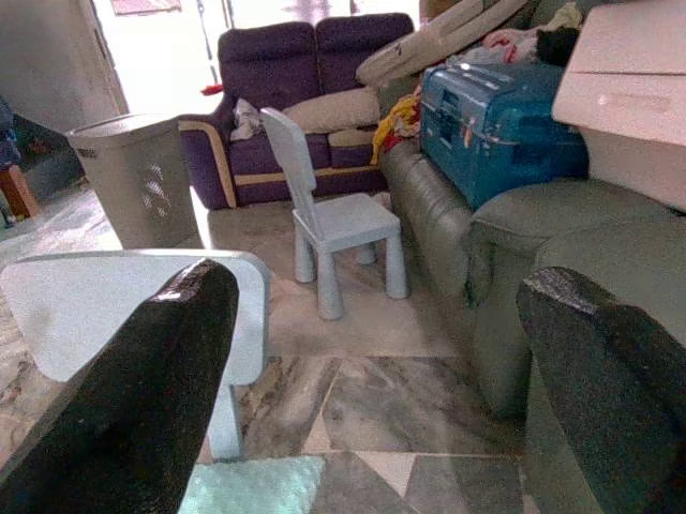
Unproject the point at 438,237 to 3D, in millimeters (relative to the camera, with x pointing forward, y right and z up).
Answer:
(1026, 221, 39)

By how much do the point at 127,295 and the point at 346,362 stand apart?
76.0 cm

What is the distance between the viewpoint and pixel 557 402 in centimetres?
8.8

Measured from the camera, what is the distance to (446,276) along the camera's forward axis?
996mm

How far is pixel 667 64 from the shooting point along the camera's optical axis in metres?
0.578

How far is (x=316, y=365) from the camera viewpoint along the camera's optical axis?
47.82 inches

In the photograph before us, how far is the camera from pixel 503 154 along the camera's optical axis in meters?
0.844

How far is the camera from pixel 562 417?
8.7cm

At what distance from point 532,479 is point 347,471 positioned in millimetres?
371

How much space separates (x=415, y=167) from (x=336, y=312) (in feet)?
1.701

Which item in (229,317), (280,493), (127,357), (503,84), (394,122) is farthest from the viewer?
(394,122)

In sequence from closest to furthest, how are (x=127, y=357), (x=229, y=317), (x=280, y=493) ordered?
(x=127, y=357)
(x=229, y=317)
(x=280, y=493)

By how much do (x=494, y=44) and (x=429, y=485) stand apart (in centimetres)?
138.0

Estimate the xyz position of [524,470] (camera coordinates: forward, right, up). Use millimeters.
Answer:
(909, 377, -458)

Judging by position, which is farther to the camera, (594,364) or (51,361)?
(51,361)

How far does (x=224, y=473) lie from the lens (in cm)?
57.0

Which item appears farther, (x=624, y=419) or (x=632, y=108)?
(x=632, y=108)

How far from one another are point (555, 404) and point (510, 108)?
2.721 feet

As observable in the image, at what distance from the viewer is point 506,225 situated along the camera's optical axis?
0.746m

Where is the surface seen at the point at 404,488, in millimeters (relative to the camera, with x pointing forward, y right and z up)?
(897, 122, -490)

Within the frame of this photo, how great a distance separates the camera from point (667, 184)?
652 mm

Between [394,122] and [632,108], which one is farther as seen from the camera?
[394,122]

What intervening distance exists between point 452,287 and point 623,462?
0.925m
